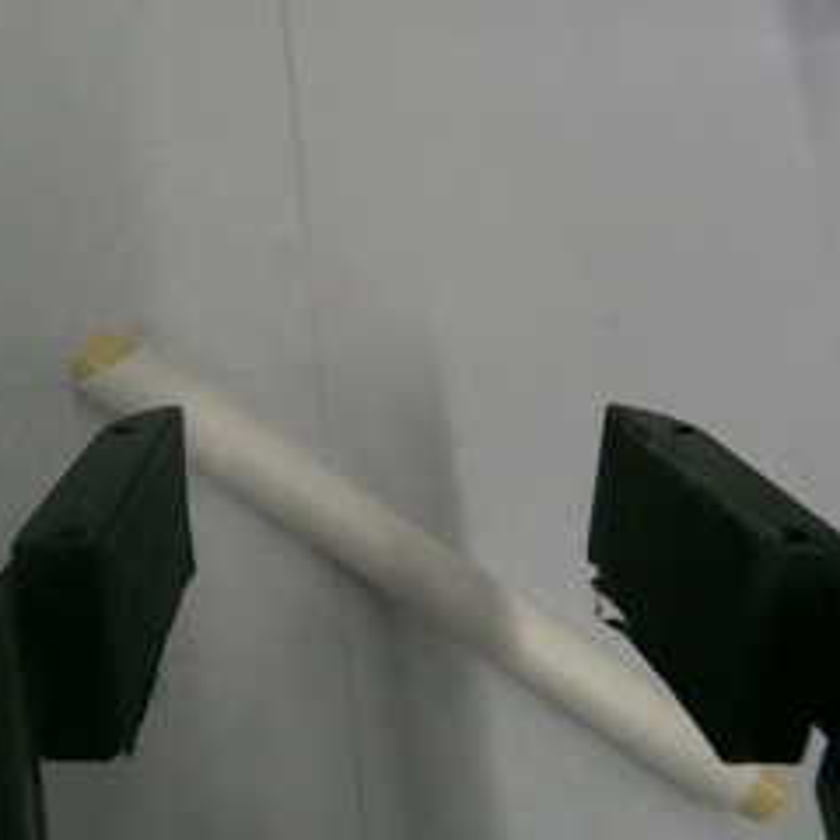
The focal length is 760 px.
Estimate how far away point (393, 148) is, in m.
0.15
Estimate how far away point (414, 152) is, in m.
0.15
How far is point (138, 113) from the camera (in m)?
0.15
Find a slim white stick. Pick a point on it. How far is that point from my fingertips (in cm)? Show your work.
Where the fingertips would meet: pixel (384, 463), depth ≈ 11.2 cm
Slim white stick: pixel (131, 379), depth ≈ 14.1 cm
Ahead = object depth - fingertip depth = 14.1 - 11.2 = 2.9 cm
Right of the fingertips ≈ -4.5 cm
Down from the fingertips ≈ -1.4 cm
Distance = √(ahead² + right² + down²) = √(2.9² + (-4.5)² + (-1.4)²) = 5.5 cm
